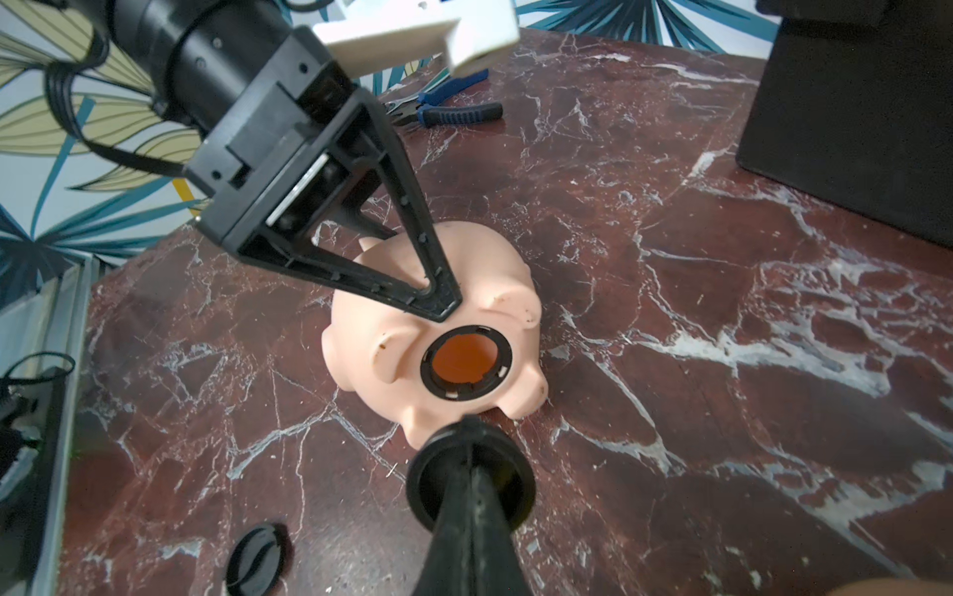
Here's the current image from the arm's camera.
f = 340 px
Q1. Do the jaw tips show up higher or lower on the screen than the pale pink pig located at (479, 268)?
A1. lower

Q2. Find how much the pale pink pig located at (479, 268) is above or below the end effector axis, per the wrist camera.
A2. 0.030 m up

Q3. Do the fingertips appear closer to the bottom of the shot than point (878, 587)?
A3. no

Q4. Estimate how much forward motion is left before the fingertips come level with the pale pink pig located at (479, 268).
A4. approximately 0.075 m

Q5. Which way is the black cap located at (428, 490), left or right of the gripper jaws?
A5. left

